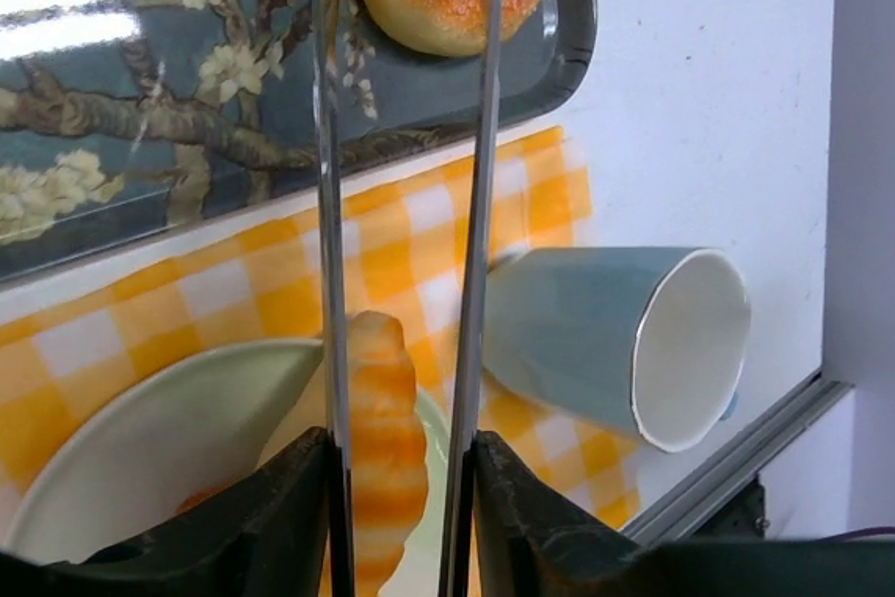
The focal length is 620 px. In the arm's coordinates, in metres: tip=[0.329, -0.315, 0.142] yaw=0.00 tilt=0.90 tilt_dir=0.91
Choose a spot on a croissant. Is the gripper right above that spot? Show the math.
Croissant: at (384, 426)
Going straight down, the gripper lands at: (229, 366)
Error right in the image ≈ 0.038 m
Error up in the image ≈ -0.019 m
Image right, in the arm's axes = (cos(yaw), sin(yaw)) = (cos(0.00), sin(0.00)) = (1.000, 0.000)
Image up, in the arm's axes = (-sin(yaw), cos(yaw)) = (0.000, 1.000)
Move = error right × image right + error up × image up = 0.038 × (1.000, 0.000) + (-0.019) × (0.000, 1.000) = (0.038, -0.019) m
Target = tip + move = (0.329, -0.315) + (0.038, -0.019) = (0.367, -0.334) m
Length of the move = √(0.038² + (-0.019)²) = 0.042 m
Lined up (within 0.02 m)? 0.042 ≥ 0.02, so no
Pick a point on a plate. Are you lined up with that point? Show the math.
Plate: at (190, 430)
Going straight down, the gripper lands at: (229, 366)
Error right in the image ≈ -0.016 m
Error up in the image ≈ -0.023 m
Image right, in the arm's axes = (cos(yaw), sin(yaw)) = (cos(0.00), sin(0.00)) = (1.000, 0.000)
Image up, in the arm's axes = (-sin(yaw), cos(yaw)) = (0.000, 1.000)
Move = error right × image right + error up × image up = -0.016 × (1.000, 0.000) + (-0.023) × (0.000, 1.000) = (-0.016, -0.023) m
Target = tip + move = (0.329, -0.315) + (-0.016, -0.023) = (0.313, -0.338) m
Length of the move = √((-0.016)² + (-0.023)²) = 0.028 m
Lined up (within 0.02 m)? 0.028 ≥ 0.02, so no
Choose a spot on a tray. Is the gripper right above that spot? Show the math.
Tray: at (113, 118)
Going straight down, the gripper lands at: (229, 366)
Error right in the image ≈ -0.032 m
Error up in the image ≈ 0.089 m
Image right, in the arm's axes = (cos(yaw), sin(yaw)) = (cos(0.00), sin(0.00)) = (1.000, 0.000)
Image up, in the arm's axes = (-sin(yaw), cos(yaw)) = (0.000, 1.000)
Move = error right × image right + error up × image up = -0.032 × (1.000, 0.000) + 0.089 × (0.000, 1.000) = (-0.032, 0.089) m
Target = tip + move = (0.329, -0.315) + (-0.032, 0.089) = (0.297, -0.226) m
Length of the move = √((-0.032)² + 0.089²) = 0.095 m
Lined up (within 0.02 m)? 0.095 ≥ 0.02, so no
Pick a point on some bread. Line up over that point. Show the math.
Bread: at (444, 24)
Going straight down, the gripper lands at: (229, 366)
Error right in the image ≈ 0.083 m
Error up in the image ≈ 0.130 m
Image right, in the arm's axes = (cos(yaw), sin(yaw)) = (cos(0.00), sin(0.00)) = (1.000, 0.000)
Image up, in the arm's axes = (-sin(yaw), cos(yaw)) = (0.000, 1.000)
Move = error right × image right + error up × image up = 0.083 × (1.000, 0.000) + 0.130 × (0.000, 1.000) = (0.083, 0.130) m
Target = tip + move = (0.329, -0.315) + (0.083, 0.130) = (0.412, -0.185) m
Length of the move = √(0.083² + 0.130²) = 0.154 m
Lined up to begin with (within 0.02 m)? 0.154 ≥ 0.02, so no
